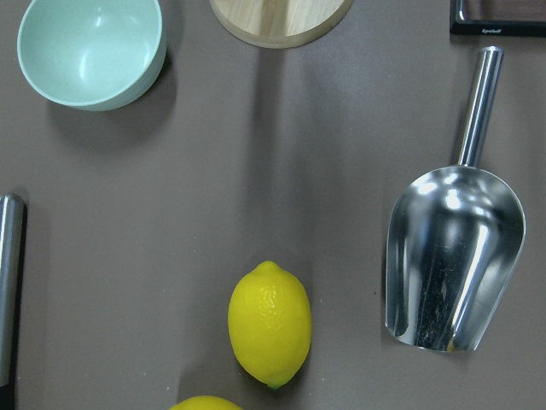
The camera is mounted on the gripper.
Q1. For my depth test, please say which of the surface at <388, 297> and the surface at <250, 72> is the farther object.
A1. the surface at <250, 72>

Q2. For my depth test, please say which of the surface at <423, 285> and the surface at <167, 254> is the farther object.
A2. the surface at <167, 254>

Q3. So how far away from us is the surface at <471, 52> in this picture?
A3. 0.357 m

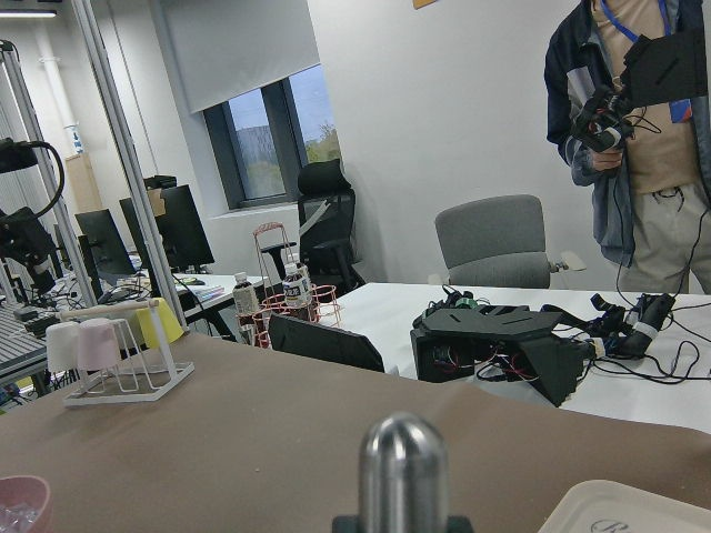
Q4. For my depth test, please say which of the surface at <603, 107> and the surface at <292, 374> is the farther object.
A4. the surface at <603, 107>

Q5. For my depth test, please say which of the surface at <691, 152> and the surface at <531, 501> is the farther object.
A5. the surface at <691, 152>

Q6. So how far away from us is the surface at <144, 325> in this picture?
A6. 1.007 m

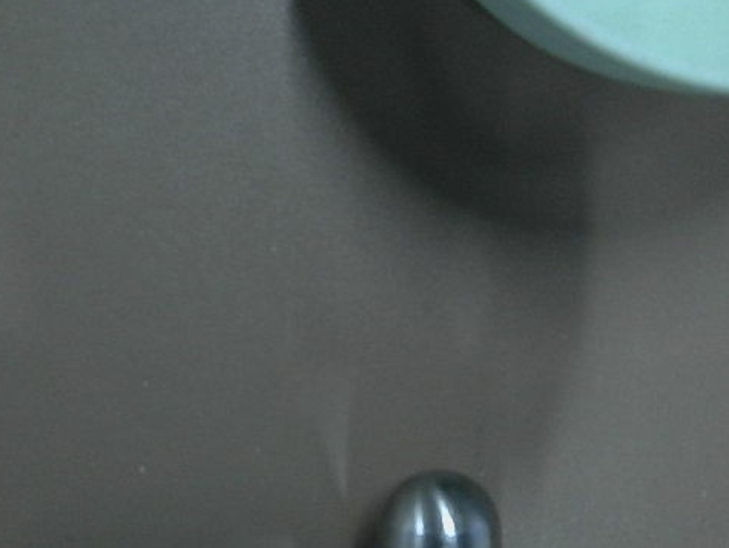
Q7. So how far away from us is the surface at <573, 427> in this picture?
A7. 0.170 m

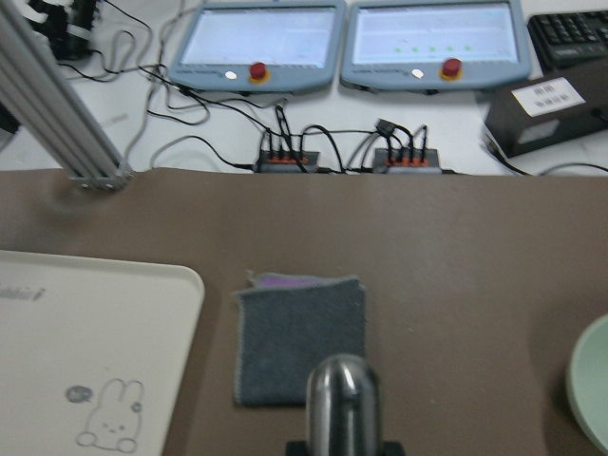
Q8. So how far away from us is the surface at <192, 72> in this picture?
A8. 0.771 m

